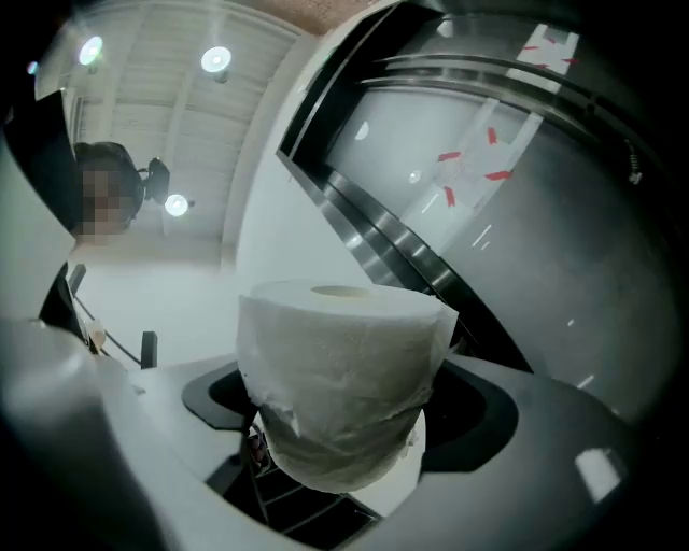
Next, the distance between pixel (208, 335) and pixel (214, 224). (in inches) A string stretched from pixel (208, 335) to pixel (214, 224) would measure 120.8 inches.
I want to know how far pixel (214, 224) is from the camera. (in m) Pixel (214, 224) lies at roughly 3.767 meters from the camera.
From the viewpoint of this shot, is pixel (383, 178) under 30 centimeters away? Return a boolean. False
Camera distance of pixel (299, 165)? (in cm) The distance between the lens and pixel (299, 165) is 115.6 centimeters.
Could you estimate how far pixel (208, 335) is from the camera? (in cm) The depth of pixel (208, 335) is 249.2 centimeters.
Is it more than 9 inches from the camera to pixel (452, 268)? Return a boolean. True
